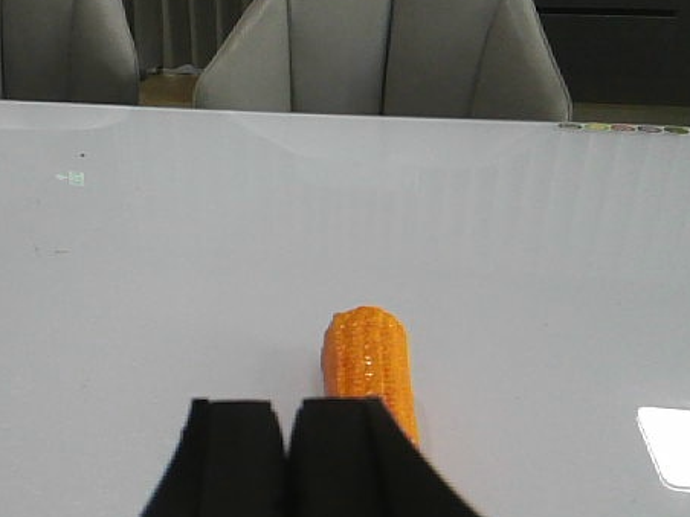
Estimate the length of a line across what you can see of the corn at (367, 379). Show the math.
Physical size ≈ 4.4 cm
Edge pixels: (325, 384), (411, 374)
Size in the image = √((411 − 325)² + (384 − 374)²) = 87 px
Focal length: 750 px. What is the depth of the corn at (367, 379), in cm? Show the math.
Depth = focal length × physical size ÷ size in the image = 750 × 4.4 ÷ 87 = 37.9 cm
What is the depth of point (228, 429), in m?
0.111
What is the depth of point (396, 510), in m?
0.090
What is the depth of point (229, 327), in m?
0.477
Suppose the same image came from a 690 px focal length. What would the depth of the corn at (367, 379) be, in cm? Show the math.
Depth = focal length × physical size ÷ size in the image = 690 × 4.4 ÷ 87 = 34.9 cm
